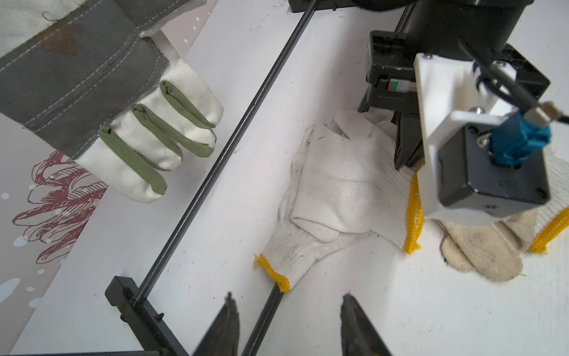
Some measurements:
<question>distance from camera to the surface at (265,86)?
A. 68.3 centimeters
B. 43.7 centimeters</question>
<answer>B</answer>
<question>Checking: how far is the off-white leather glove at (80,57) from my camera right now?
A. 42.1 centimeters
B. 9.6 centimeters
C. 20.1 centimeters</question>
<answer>C</answer>
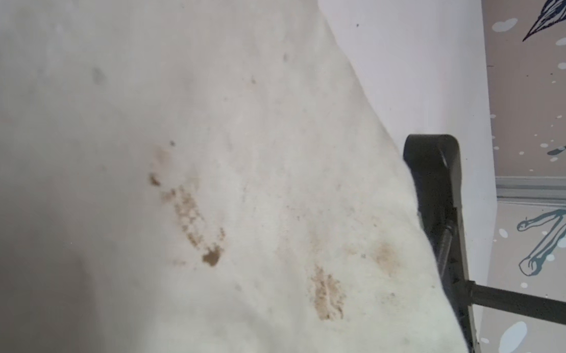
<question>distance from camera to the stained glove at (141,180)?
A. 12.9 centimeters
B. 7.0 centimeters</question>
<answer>B</answer>
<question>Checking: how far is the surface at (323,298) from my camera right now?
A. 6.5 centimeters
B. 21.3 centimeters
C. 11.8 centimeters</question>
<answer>C</answer>
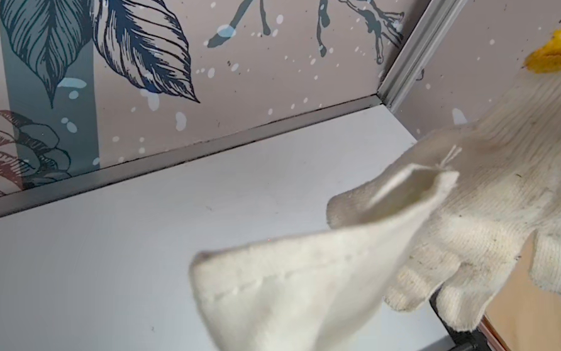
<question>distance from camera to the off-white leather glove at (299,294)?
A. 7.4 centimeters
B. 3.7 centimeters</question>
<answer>A</answer>
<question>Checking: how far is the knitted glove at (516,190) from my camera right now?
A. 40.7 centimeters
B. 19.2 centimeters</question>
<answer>B</answer>
